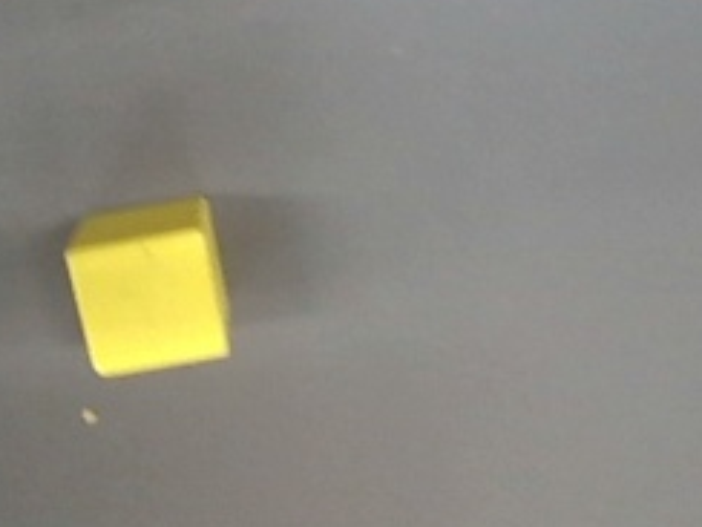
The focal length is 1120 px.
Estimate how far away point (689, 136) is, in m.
0.436
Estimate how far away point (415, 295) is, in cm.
45.4
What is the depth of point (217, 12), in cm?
41.9
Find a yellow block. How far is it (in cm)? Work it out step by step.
Location: (151, 286)
Edge pixels: (133, 206), (164, 371)
Apparent span = sqrt((164 - 133)**2 + (371 - 206)**2) = 168 px
True span ~ 6.5 cm
Depth = focal length * true span / apparent span = 1120 * 6.5 / 168 = 43.3 cm
